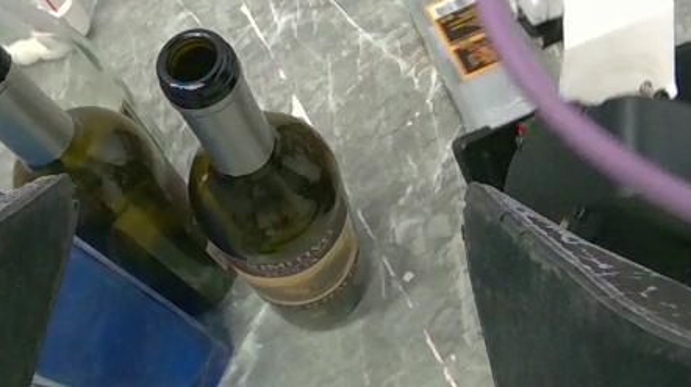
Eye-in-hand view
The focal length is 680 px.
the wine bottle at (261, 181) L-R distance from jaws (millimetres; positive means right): -10
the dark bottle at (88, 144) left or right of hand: left
